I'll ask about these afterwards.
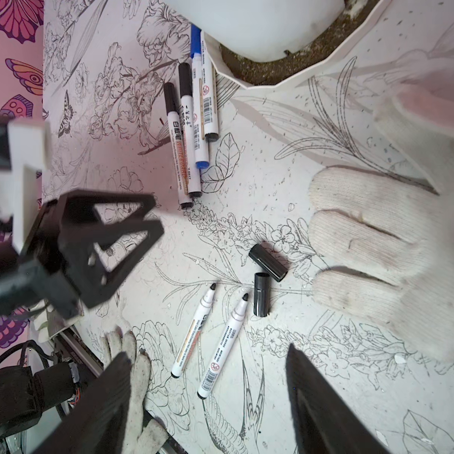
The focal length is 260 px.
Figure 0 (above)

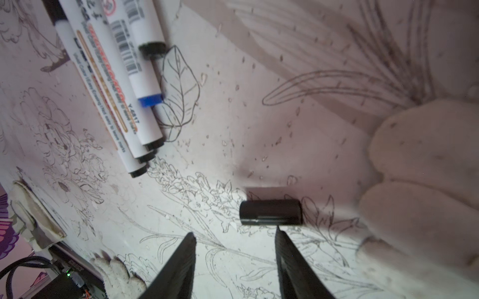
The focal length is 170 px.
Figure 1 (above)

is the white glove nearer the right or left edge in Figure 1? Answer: right
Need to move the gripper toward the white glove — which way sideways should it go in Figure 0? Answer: left
